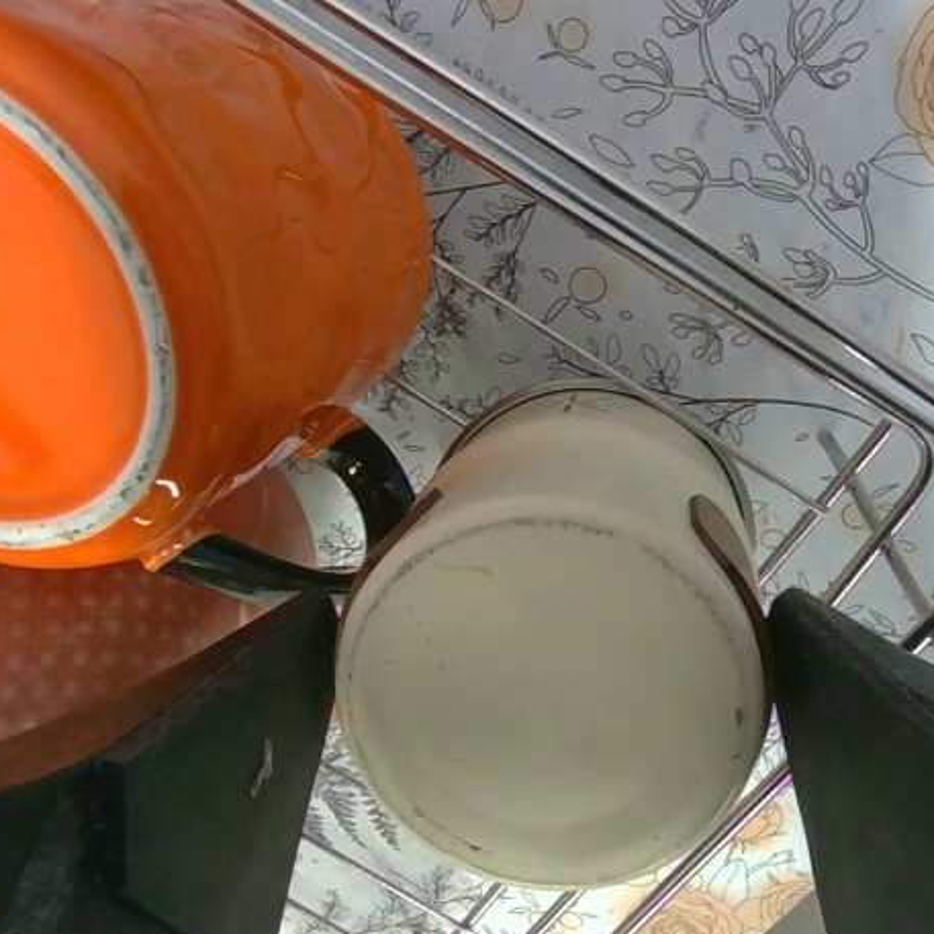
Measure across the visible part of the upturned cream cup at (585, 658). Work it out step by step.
Actual size ≈ 6.2 cm
Endpoints: (402, 521), (746, 778)
Apparent size = sqrt((746 - 402)^2 + (778 - 521)^2) = 429 px
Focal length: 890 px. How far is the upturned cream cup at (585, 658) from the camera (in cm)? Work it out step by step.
Depth = focal length * actual size / apparent size = 890 * 6.2 / 429 = 12.9 cm
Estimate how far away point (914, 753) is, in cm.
8.8
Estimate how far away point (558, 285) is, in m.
0.217
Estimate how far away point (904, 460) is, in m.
0.218
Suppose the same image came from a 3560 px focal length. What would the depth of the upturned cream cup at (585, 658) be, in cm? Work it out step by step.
Depth = focal length * actual size / apparent size = 3560 * 6.2 / 429 = 51.4 cm
